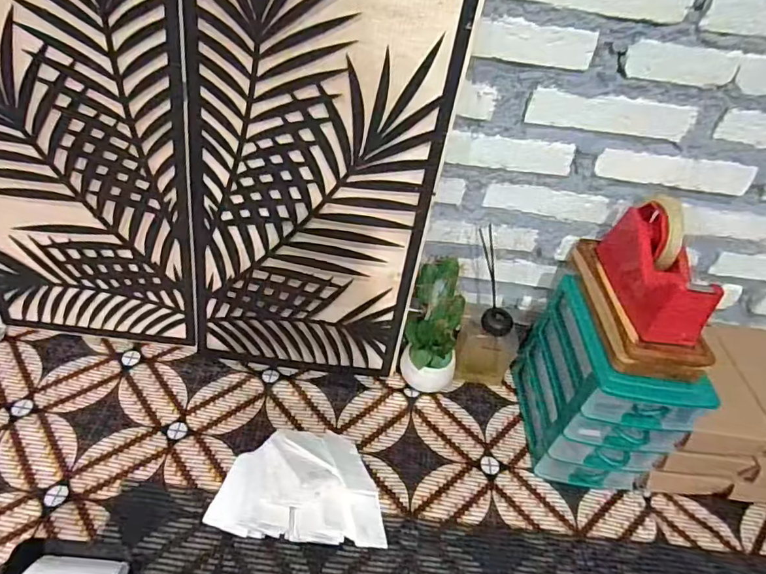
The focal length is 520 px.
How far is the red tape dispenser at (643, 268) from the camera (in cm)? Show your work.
Edges: (619, 218), (696, 344)
Actual size ≈ 17.1 cm
Size in pixels = sqrt((696 - 619)^2 + (344 - 218)^2) = 148 px
Distance = focal length * actual size / size in pixels = 520 * 17.1 / 148 = 60.1 cm
